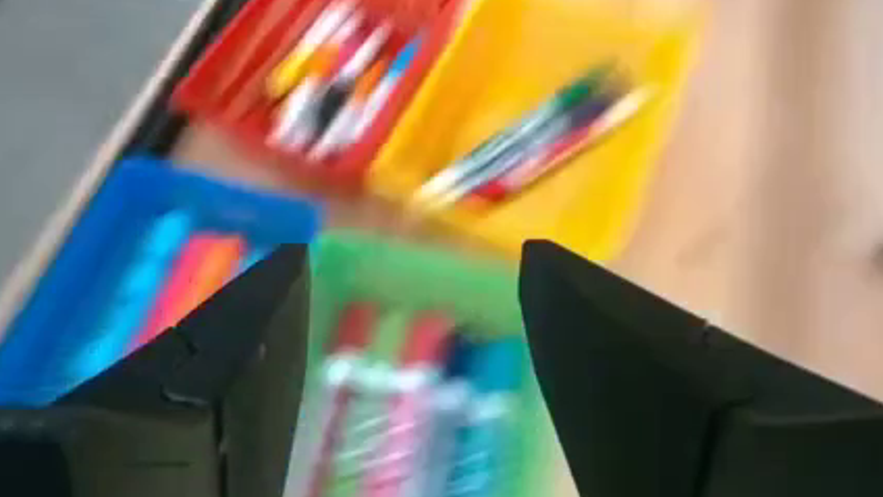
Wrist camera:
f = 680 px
Input: Viewed upside down, would the pink marker located at (426, 348) look higher in the photo than the green marker located at (584, 88)?
1: no
2: yes
Output: 2
Input: If a push sent the pink marker located at (426, 348) sliding away from the green marker located at (584, 88), which direction would it head from the camera's viewpoint, left or right?
1: right
2: left
Output: 2
Input: If a push sent the pink marker located at (426, 348) sliding toward the green marker located at (584, 88), which direction would it head from the camera's viewpoint, left or right?
1: right
2: left
Output: 1
Input: Pulling a blind down over this picture from the top, which disappears first: the green marker located at (584, 88) or the pink marker located at (426, 348)?
1: the green marker
2: the pink marker
Output: 1
